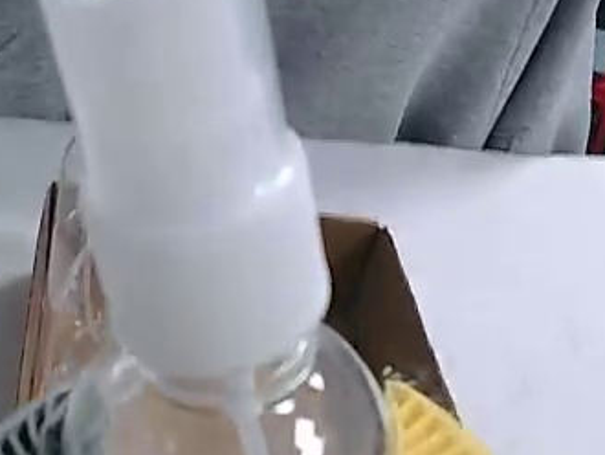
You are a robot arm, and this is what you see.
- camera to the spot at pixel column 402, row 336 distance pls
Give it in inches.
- In this image, the depth of the spot at pixel column 402, row 336 is roughly 14.2 in.
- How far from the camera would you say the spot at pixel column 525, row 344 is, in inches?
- The range from the camera to the spot at pixel column 525, row 344 is 17.8 in.
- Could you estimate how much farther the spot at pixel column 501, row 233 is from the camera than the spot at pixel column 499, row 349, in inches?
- The extra depth of the spot at pixel column 501, row 233 over the spot at pixel column 499, row 349 is 3.6 in.
